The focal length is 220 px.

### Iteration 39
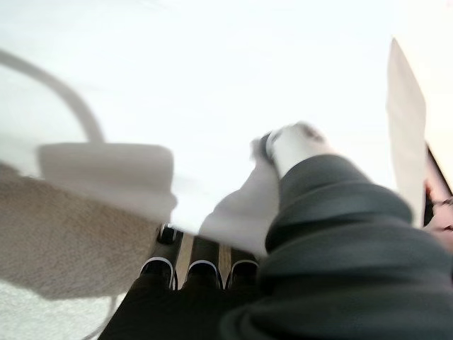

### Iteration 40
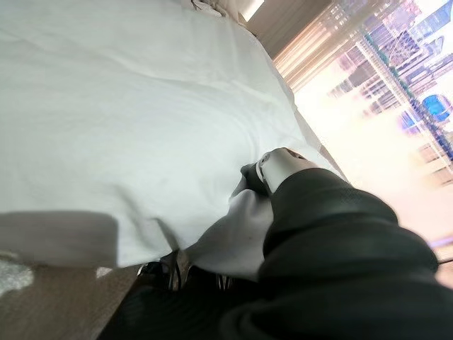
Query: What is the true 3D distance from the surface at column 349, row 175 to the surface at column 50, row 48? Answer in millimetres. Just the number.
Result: 3578
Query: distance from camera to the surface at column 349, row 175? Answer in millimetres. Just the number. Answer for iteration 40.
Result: 3241
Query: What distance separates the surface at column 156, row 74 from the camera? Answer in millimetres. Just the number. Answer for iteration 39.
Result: 177
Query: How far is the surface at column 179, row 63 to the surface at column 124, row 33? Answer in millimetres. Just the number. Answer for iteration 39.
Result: 45
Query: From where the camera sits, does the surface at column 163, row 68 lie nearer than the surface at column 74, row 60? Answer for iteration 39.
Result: No.
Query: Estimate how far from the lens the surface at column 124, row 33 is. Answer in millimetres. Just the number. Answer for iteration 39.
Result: 169
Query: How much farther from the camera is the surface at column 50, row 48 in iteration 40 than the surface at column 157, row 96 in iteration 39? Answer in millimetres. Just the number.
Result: 171
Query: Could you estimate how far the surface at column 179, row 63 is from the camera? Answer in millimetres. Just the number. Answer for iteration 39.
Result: 185
